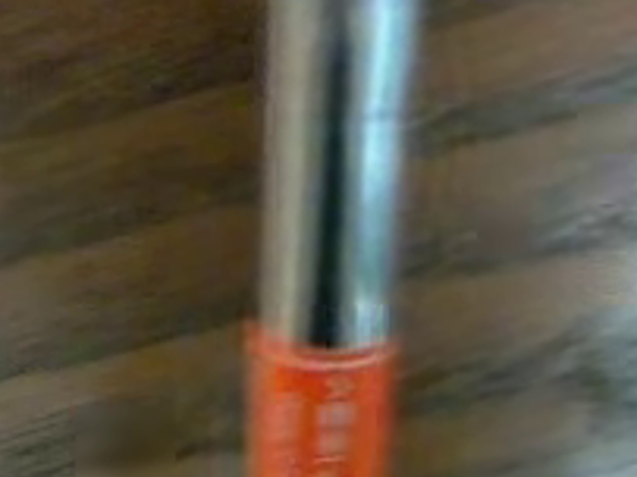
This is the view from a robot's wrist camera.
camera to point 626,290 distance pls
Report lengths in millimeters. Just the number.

82

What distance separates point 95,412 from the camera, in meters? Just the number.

0.09

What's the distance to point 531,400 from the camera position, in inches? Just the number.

3

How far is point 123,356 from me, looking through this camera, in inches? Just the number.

3

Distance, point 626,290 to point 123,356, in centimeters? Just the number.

4

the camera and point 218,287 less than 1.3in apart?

no

